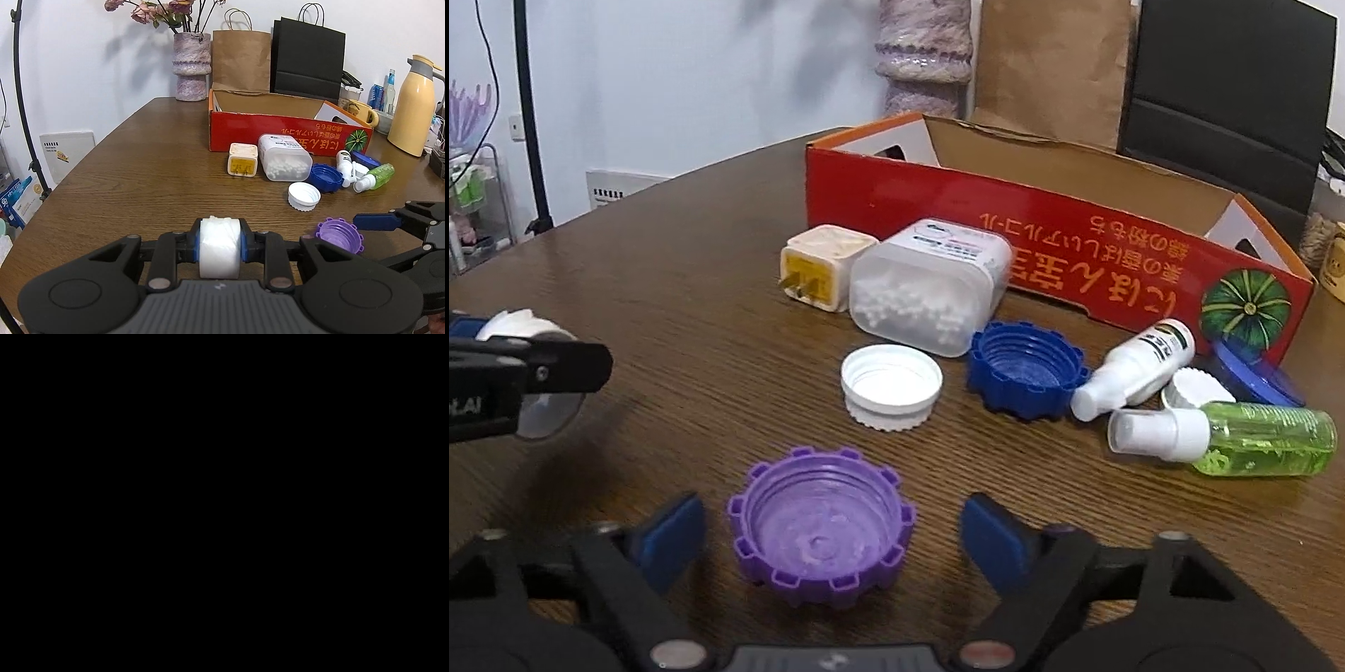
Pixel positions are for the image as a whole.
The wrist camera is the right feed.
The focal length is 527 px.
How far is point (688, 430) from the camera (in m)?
0.21
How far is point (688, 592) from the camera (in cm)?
15.0
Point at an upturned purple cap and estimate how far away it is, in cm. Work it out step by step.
Location: (822, 527)
Edge pixels: (730, 523), (912, 530)
Size in the image = √((912 - 730)² + (530 - 523)²) = 182 px
Physical size ≈ 5.2 cm
Depth = focal length × physical size / size in the image = 527 × 5.2 / 182 = 15.1 cm
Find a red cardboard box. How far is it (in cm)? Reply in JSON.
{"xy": [1045, 234], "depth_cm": 27.6}
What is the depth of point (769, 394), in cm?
23.0
